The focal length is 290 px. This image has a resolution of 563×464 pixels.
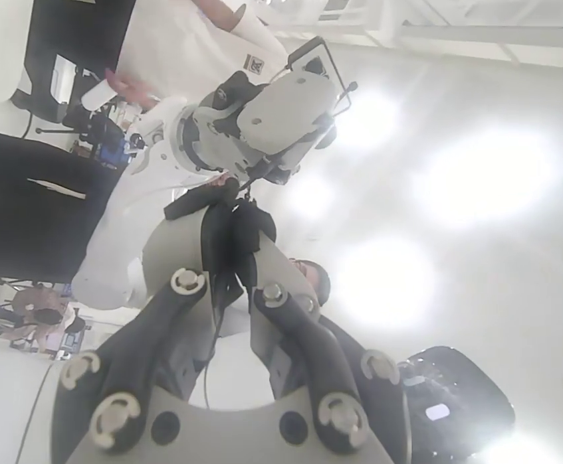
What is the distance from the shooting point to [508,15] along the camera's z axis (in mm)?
2791

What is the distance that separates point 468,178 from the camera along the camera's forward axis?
260.1 cm

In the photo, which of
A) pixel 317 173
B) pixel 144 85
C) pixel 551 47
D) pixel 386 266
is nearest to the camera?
pixel 144 85

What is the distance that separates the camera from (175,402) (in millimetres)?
68

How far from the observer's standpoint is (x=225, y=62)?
0.98 metres

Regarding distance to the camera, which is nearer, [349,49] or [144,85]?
[144,85]

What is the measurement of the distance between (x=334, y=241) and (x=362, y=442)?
12.703 feet

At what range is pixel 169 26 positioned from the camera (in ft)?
2.92

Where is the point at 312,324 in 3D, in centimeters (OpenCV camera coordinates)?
(0.8, 2.7, 9.1)

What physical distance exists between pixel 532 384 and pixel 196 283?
8.790 ft

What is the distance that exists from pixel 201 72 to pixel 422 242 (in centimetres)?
252.2

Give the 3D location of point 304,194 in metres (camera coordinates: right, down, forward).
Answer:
(0.318, -0.617, 4.844)

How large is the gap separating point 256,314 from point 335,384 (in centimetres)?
3.4

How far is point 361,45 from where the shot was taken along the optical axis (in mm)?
4680

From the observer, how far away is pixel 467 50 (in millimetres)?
3139

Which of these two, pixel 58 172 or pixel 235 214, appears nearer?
pixel 235 214

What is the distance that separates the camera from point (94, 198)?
756 mm
